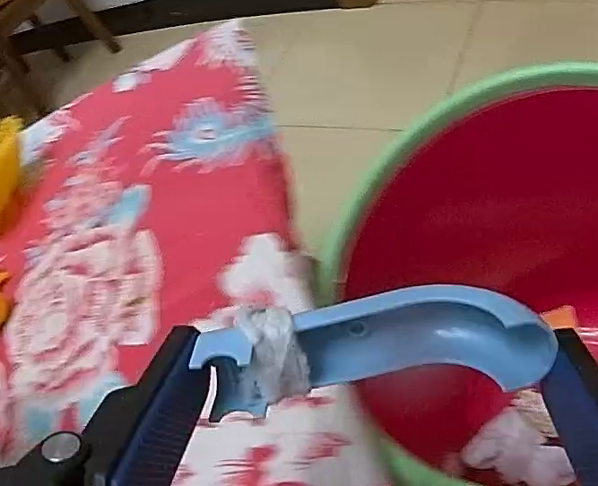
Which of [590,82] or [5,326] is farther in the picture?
[5,326]

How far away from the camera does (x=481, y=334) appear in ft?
0.378

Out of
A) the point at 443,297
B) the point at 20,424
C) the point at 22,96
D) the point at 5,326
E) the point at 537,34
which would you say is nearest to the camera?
the point at 443,297

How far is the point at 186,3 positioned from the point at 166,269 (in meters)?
1.682

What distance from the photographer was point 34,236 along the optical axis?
0.345 metres

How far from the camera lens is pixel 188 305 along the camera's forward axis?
0.839 ft

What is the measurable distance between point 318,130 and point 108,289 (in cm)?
96.1

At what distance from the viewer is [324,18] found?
1481 millimetres

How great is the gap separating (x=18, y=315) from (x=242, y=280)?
0.156 metres

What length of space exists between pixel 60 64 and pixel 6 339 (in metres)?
2.104

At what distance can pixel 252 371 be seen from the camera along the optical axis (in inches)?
4.57

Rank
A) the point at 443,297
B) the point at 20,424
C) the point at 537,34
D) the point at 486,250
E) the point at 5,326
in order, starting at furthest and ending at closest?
the point at 537,34
the point at 486,250
the point at 5,326
the point at 20,424
the point at 443,297

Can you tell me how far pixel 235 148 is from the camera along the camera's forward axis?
0.314m

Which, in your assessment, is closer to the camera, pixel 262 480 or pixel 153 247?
pixel 262 480

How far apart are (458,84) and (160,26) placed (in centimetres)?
121.9

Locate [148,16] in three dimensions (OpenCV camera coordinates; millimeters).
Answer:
(-568, -802, 1836)

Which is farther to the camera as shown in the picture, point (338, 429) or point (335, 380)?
point (338, 429)

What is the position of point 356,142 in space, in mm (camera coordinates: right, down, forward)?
(118, -209, 1127)

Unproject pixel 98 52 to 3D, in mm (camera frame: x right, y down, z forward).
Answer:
(-803, -717, 1967)

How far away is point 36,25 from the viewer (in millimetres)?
1955

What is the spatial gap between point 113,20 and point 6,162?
1823 millimetres

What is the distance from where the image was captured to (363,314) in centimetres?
11.9

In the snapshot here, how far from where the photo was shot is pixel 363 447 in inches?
7.36
